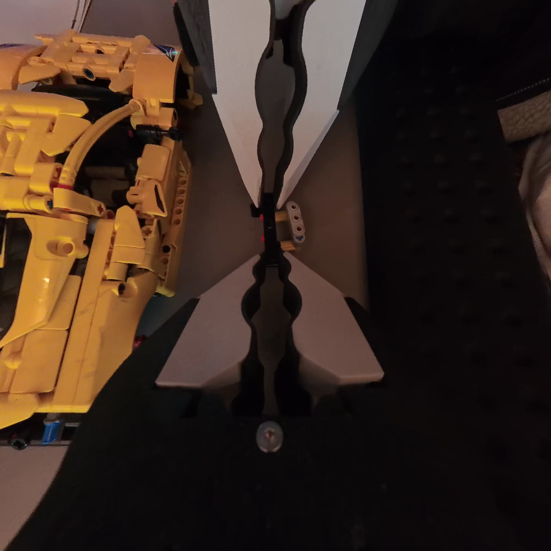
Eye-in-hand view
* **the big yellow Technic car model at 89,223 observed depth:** 11.5 cm.
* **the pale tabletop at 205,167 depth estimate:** 18.2 cm.
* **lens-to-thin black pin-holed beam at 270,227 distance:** 15.1 cm.
